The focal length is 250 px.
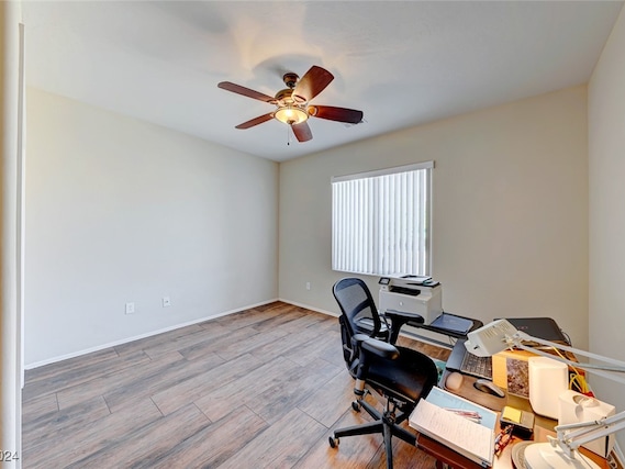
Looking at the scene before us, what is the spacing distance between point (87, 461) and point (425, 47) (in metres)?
3.30

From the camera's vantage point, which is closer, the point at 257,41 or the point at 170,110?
the point at 257,41

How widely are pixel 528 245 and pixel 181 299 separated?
155 inches

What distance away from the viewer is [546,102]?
2257mm

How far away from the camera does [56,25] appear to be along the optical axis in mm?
1507

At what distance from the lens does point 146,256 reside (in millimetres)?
2931

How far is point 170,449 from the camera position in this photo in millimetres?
1467

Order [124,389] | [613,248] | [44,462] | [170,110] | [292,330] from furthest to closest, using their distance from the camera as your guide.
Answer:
[292,330]
[170,110]
[124,389]
[613,248]
[44,462]

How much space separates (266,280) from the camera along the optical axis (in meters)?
4.31

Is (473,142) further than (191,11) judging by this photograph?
Yes

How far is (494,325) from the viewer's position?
833 mm

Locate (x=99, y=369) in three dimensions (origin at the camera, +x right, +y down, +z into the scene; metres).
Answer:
(-1.98, 1.25, 2.25)

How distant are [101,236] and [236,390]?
214 cm

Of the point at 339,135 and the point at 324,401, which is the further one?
the point at 339,135

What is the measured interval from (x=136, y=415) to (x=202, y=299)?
70.5 inches

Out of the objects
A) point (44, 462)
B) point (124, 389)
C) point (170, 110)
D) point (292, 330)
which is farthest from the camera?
point (292, 330)

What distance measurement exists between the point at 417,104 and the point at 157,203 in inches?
123

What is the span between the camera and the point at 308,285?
4.08 meters

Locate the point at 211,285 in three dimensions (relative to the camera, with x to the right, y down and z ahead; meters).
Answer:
(-1.47, 0.73, 3.55)

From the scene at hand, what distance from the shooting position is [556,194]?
223 cm

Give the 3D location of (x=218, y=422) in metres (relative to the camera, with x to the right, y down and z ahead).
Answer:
(-0.65, 1.29, 1.68)

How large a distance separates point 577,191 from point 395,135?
179 centimetres

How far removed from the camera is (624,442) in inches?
55.6
